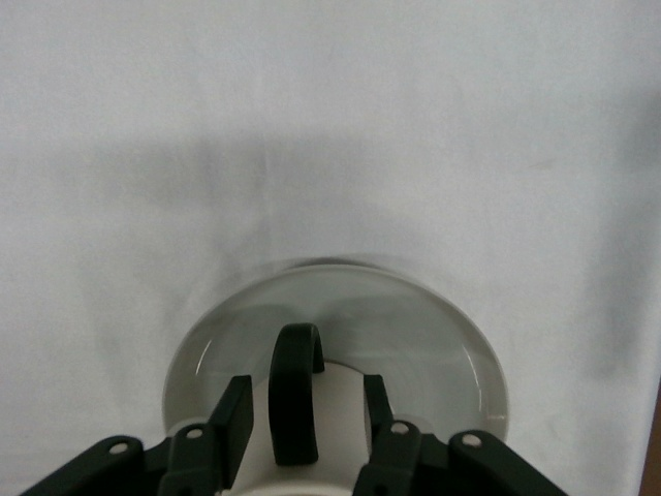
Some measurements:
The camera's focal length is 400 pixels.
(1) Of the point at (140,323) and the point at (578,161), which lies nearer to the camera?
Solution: the point at (578,161)
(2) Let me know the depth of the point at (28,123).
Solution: about 19.2 centimetres
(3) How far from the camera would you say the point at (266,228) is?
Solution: about 20.1 centimetres
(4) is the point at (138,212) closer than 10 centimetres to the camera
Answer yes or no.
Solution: no
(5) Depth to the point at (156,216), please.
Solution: about 20.2 centimetres
